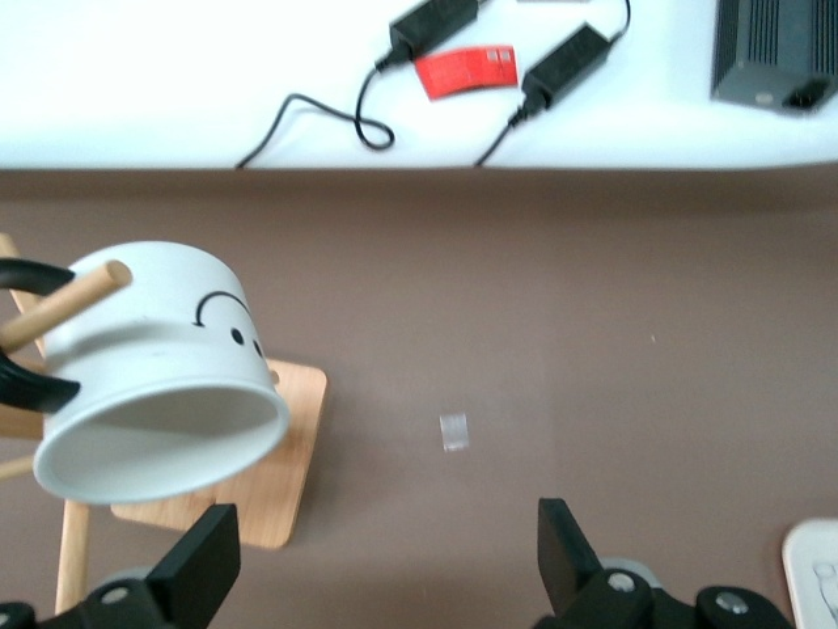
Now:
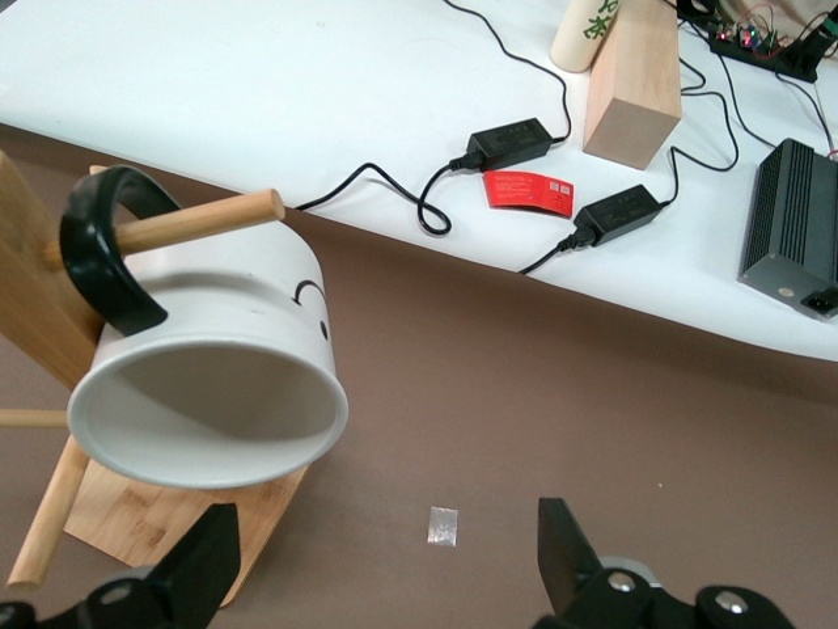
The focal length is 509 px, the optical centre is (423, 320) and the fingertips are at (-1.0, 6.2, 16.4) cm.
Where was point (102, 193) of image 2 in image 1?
out of view
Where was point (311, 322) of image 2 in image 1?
[219, 337]
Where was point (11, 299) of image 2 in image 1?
out of view
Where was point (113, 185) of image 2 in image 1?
out of view
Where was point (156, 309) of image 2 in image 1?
[67, 386]
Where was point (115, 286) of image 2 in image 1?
[16, 384]
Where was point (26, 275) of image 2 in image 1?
out of view
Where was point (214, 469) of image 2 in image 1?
[199, 471]
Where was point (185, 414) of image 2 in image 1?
[161, 430]
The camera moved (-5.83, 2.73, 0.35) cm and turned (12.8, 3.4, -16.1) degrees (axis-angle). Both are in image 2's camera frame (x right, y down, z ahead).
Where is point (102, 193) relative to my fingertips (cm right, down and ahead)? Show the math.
Match in image 1: out of view, so can't triangulate
Depth ≈ 15.7 cm
Right of the camera = (x − centre x) × depth / focal length = (102 − 423) × 15.7 / 509 = -9.9 cm
Down from the camera = (y − centre y) × depth / focal length = (193 − 320) × 15.7 / 509 = -3.9 cm
From the fingertips = (right, down, depth) − fingertips = (-9.9, -3.9, 15.7) − (-1.0, 6.2, 16.4) = (-8.9, -10.1, -0.7) cm
Between the fingers? no
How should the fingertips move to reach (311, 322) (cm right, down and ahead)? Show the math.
Match in image 1: (219, 337)
Lens distortion: small
Corrected for the turn = (219, 337) rotated by (-12.8, -3.4, 16.1) degrees = (166, 389)
Parallax in x = 166 − 311 = -145 px
Pixels from centre = 166 − 423 = -257 px
Depth = (focal length × move right − pixels from centre × move ahead) / parallax = (509 × (-5.83) − (-257) × 0.35) / (-145) = (-2967.47 − (-89.95)) / (-145) = -2877.52 / (-145) = 19.8 cm
Right of the camera = (x − centre x) × depth / focal length = (311 − 423) × 19.8 / 509 = -4.4 cm
Down from the camera = (y − centre y) × depth / focal length = (322 − 320) × 19.8 / 509 = 0.1 cm
From the fingertips = (right, down, depth) − fingertips = (-4.4, 0.1, 19.8) − (-1.0, 6.2, 16.4) = (-3.4, -6.1, 3.4) cm
Between the fingers? no
